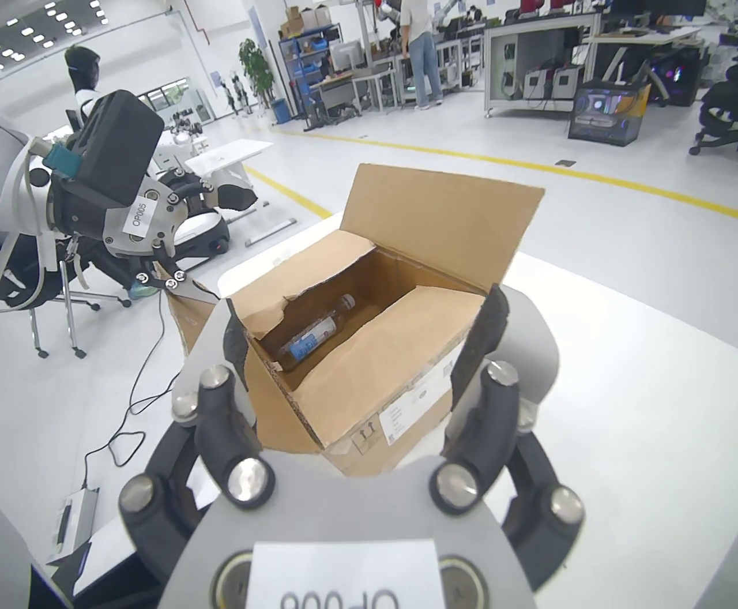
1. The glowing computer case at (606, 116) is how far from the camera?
Estimated at 2.00 metres.
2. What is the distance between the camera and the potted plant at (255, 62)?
I'd estimate 5.27 metres.
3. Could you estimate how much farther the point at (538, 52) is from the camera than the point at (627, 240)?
The point at (538, 52) is 1.38 metres farther back.
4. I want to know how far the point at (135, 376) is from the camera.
1.46 metres.
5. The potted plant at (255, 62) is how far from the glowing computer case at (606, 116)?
About 6.06 metres.
